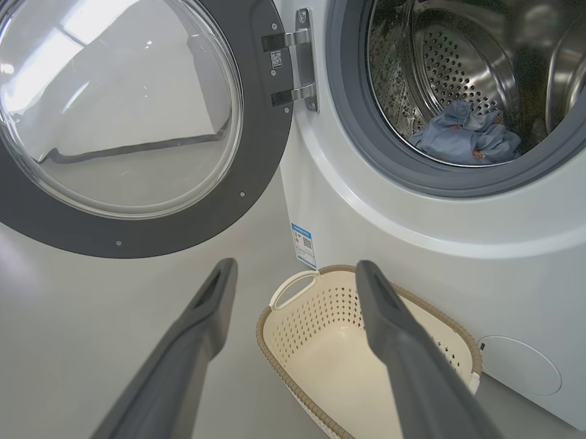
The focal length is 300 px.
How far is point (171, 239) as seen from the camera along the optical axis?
1.486 feet

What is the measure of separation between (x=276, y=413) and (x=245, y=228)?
1.684 ft

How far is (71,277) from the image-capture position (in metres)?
0.783

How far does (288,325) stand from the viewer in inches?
19.41

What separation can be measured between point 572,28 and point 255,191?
551 mm

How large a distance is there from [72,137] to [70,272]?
2.068ft

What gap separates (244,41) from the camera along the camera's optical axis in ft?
1.189

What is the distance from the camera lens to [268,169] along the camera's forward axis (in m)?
0.467

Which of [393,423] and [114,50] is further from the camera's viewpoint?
[393,423]

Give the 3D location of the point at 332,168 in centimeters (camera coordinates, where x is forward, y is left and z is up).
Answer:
(49.1, -6.4, 8.3)

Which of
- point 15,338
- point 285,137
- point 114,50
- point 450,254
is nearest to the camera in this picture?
point 114,50

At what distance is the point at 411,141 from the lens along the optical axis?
47.9 centimetres

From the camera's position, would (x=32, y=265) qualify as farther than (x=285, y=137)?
Yes

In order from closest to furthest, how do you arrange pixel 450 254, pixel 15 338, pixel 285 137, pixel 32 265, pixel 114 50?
1. pixel 114 50
2. pixel 450 254
3. pixel 285 137
4. pixel 15 338
5. pixel 32 265

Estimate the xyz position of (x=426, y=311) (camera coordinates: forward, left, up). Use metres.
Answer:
(0.428, -0.189, -0.132)

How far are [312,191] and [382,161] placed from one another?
0.493ft

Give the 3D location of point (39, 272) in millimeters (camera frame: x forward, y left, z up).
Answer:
(817, 716, -150)

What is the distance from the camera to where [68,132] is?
335 millimetres

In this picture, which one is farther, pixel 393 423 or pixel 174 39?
pixel 393 423

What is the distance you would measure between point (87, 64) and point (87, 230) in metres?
0.207

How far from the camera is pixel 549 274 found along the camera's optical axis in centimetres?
30.7

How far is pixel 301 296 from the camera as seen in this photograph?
49.8 centimetres

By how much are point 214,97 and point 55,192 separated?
0.747ft
